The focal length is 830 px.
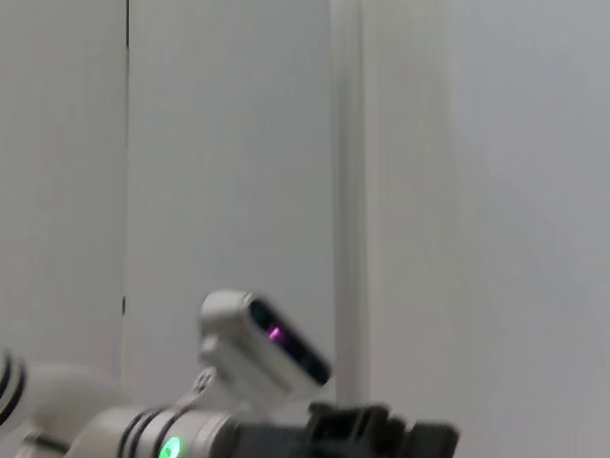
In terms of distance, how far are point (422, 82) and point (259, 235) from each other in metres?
0.500

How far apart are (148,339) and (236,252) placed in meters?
0.220

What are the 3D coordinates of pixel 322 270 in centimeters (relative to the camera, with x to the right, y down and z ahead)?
(3.3, 7.8, 153.4)

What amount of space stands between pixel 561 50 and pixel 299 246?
77.1 centimetres

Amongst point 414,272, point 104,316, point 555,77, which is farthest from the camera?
point 104,316

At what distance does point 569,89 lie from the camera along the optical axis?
82.9 centimetres

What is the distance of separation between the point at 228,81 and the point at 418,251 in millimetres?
573

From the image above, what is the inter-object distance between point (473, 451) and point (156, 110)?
0.871 meters

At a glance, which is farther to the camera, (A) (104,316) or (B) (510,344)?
(A) (104,316)

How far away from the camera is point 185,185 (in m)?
1.530

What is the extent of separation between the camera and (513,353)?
91.3 centimetres

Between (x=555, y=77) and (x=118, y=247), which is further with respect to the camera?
(x=118, y=247)

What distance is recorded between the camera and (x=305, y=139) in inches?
60.58

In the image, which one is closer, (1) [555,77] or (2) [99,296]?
(1) [555,77]

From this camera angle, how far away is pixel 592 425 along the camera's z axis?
781 millimetres

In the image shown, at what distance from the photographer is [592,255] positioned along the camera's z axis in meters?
0.788

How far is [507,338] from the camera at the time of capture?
3.040 ft

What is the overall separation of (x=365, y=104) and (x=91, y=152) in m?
0.519

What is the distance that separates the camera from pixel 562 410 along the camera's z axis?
32.53 inches

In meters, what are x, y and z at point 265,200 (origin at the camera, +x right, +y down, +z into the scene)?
(-0.073, -0.052, 1.533)

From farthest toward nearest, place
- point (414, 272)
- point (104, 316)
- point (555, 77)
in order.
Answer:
point (104, 316) → point (414, 272) → point (555, 77)

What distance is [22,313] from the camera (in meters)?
1.497

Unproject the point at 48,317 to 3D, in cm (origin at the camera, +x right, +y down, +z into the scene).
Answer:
(-45.6, 15.8, 150.4)
